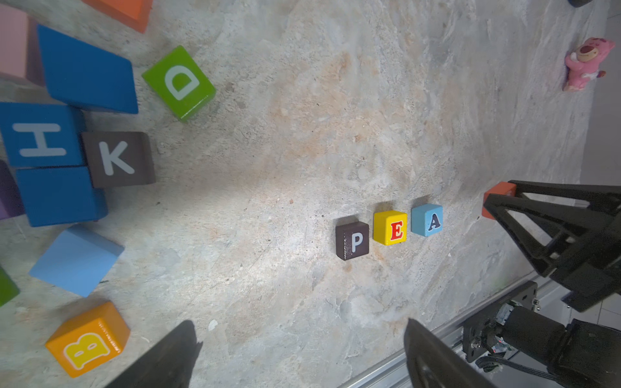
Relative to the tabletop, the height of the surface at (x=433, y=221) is 0.017 m.
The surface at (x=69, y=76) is 0.021 m above the tabletop.
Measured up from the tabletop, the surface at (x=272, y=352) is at 0.000 m.
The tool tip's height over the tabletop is 0.097 m.
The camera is 0.174 m above the tabletop.
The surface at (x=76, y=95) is 0.020 m above the tabletop.
